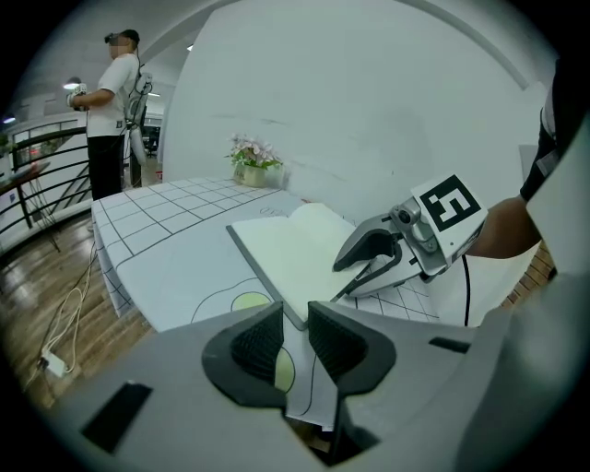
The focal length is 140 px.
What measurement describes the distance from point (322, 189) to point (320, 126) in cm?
27.3

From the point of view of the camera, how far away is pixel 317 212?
0.36 m

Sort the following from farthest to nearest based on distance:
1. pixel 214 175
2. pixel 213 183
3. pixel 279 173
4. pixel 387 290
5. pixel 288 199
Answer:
pixel 214 175 > pixel 279 173 > pixel 288 199 > pixel 213 183 > pixel 387 290

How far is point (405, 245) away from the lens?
0.15 metres

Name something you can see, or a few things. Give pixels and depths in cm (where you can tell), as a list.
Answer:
- person (114, 111)
- book (295, 253): 24.0 cm

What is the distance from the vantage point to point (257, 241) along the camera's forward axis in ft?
0.79

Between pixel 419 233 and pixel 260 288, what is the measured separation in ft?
0.67

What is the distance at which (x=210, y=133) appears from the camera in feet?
2.08

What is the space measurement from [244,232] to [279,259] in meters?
0.09

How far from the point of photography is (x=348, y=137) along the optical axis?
482mm

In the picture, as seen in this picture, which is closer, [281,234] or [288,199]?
[281,234]

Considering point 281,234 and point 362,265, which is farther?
point 281,234

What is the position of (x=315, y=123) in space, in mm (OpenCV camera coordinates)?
(83, -474, 493)

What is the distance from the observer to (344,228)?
12.99 inches

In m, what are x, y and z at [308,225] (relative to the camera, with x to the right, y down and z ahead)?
(0.029, -0.023, 0.332)

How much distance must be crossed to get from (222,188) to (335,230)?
1.215 feet

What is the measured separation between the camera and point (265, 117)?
53.3 centimetres

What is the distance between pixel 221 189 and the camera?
39.9cm
